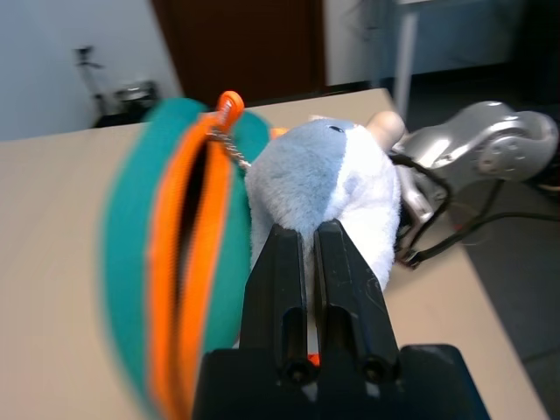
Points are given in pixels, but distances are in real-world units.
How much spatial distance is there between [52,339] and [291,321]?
1.297 ft

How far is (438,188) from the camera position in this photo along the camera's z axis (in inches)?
10.92

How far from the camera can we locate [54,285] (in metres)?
0.42

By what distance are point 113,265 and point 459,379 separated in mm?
144

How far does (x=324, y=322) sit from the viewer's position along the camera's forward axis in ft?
0.27

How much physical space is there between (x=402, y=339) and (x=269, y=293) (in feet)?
0.94

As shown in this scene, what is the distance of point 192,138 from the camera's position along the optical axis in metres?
0.18

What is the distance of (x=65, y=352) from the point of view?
13.96 inches

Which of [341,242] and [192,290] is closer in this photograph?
[341,242]

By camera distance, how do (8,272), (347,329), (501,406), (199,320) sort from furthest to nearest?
(8,272) → (501,406) → (199,320) → (347,329)

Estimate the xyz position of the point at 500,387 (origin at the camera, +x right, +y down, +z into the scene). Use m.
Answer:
(0.185, 0.149, 0.288)

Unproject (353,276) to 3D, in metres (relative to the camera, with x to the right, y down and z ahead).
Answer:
(0.019, 0.017, 0.090)

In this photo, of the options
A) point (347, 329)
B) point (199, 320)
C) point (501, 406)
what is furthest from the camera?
point (501, 406)

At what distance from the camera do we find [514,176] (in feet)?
0.92

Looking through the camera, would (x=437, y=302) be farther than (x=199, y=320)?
Yes

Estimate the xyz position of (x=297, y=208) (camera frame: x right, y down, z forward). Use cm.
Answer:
(0.6, -0.1, 11.6)

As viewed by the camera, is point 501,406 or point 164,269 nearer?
point 164,269

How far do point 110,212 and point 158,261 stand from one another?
0.03 m

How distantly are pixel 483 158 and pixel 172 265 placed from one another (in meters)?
0.25

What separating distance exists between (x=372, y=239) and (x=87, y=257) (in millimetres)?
431

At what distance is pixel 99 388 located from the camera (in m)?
0.32

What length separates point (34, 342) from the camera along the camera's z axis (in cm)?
36.6

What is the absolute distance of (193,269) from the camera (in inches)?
5.76
